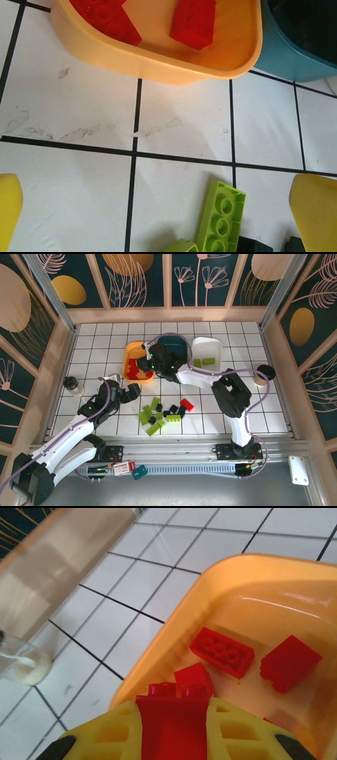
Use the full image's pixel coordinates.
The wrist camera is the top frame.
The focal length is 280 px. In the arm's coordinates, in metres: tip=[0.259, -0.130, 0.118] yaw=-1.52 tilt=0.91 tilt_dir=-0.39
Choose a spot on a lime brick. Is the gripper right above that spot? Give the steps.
Lime brick: pixel (222, 213)
Going straight down, the gripper lands at: (75, 184)
Gap right in the image ~ 0.117 m
Gap up in the image ~ -0.023 m
Image right, in the arm's axes = (cos(yaw), sin(yaw)) = (cos(-1.52), sin(-1.52)) = (0.051, -0.999)
Image up, in the arm's axes = (-sin(yaw), cos(yaw)) = (0.999, 0.051)
Move = gap right * image right + gap up * image up = 0.117 * (0.051, -0.999) + (-0.023) * (0.999, 0.051) = (-0.017, -0.118) m
Goal = tip + move = (0.259, -0.130) + (-0.017, -0.118) = (0.242, -0.248) m
Distance to move = sqrt((-0.017)**2 + (-0.118)**2) = 0.119 m
Lined up (within 0.02 m)? 0.119 >= 0.02, so no
